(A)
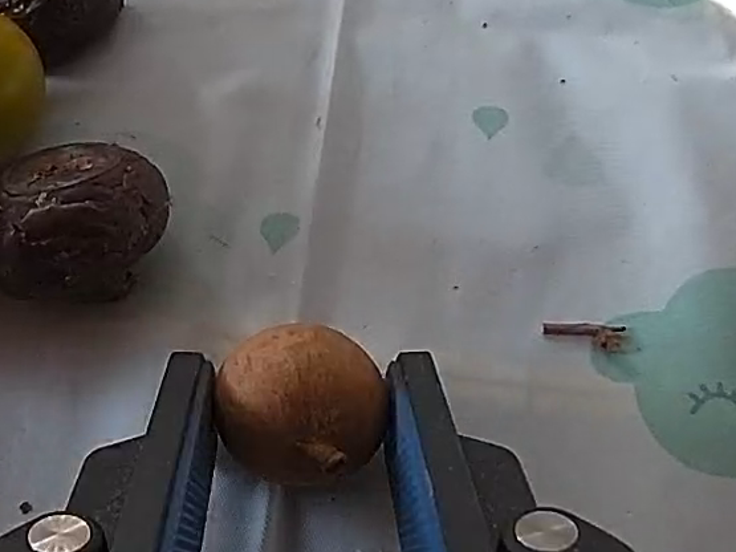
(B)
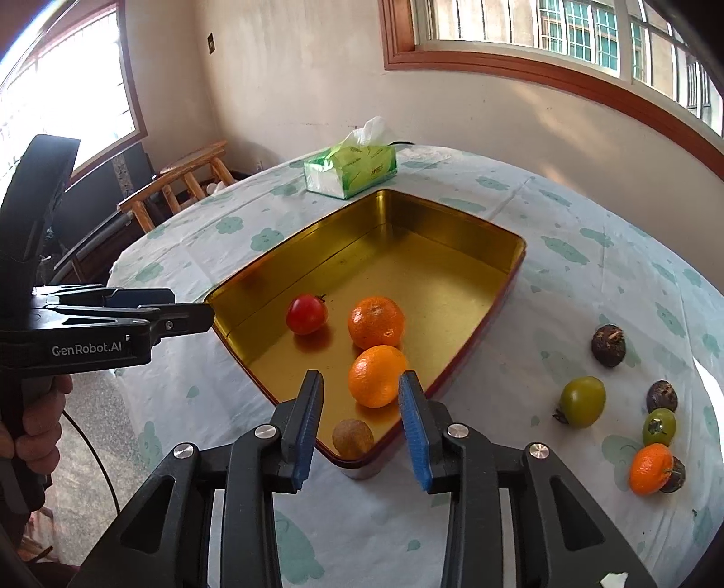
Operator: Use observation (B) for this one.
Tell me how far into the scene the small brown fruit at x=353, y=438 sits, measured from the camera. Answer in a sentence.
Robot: The small brown fruit at x=353, y=438 appears at a camera distance of 13 cm.
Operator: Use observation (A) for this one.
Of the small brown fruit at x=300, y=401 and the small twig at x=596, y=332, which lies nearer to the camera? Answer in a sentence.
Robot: Of the small brown fruit at x=300, y=401 and the small twig at x=596, y=332, the shallower in depth is the small brown fruit.
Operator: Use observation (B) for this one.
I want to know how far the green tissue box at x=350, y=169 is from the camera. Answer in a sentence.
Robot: The green tissue box at x=350, y=169 appears at a camera distance of 37 cm.
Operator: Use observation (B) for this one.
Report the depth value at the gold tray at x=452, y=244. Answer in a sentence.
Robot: The gold tray at x=452, y=244 sits 28 cm from the camera.
